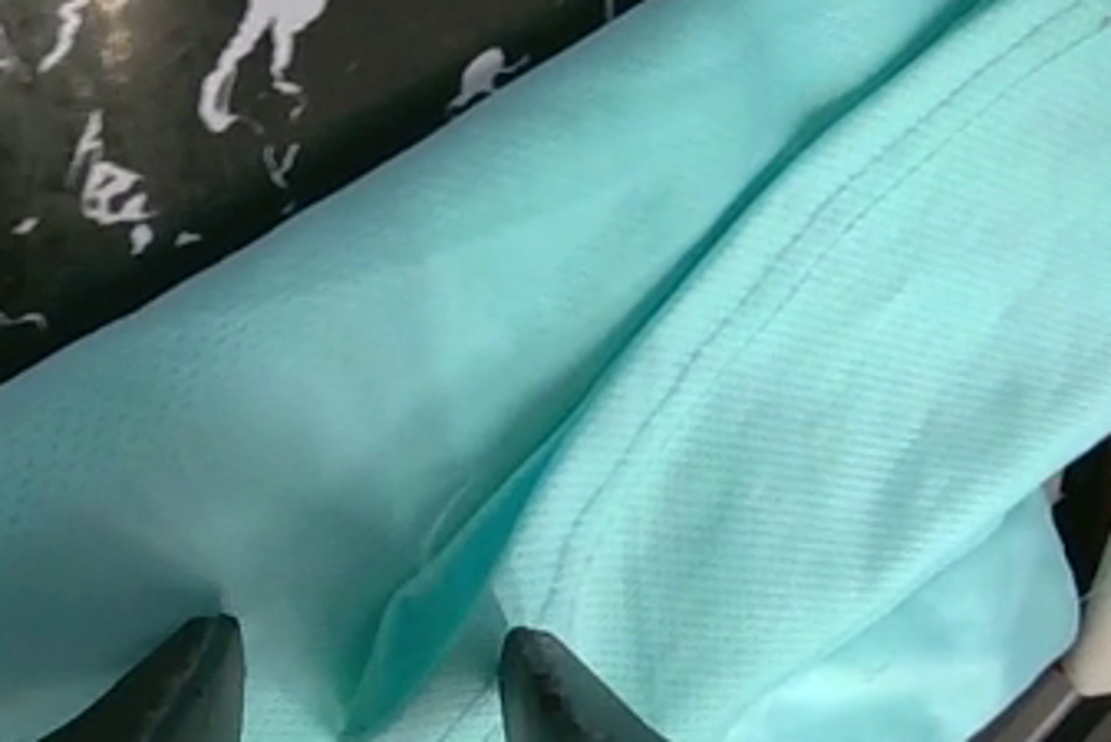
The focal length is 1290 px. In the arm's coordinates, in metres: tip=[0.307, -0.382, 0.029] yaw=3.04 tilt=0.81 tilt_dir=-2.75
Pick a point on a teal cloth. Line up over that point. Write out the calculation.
Teal cloth: pixel (703, 364)
Where the gripper would land: (334, 634)
Gap right in the image: about 0.058 m
Gap up in the image: about 0.021 m
Image right, in the arm's axes = (cos(yaw), sin(yaw)) = (cos(3.04), sin(3.04)) = (-0.995, 0.101)
Image up, in the arm's axes = (-sin(yaw), cos(yaw)) = (-0.101, -0.995)
Move = gap right * image right + gap up * image up = 0.058 * (-0.995, 0.101) + 0.021 * (-0.101, -0.995) = (-0.060, -0.015) m
New position = tip + move = (0.307, -0.382) + (-0.060, -0.015) = (0.247, -0.397) m
Distance to move = sqrt((-0.060)^2 + (-0.015)^2) = 0.062 m
Lined up to begin with (within 0.02 m)? 0.062 >= 0.02, so no
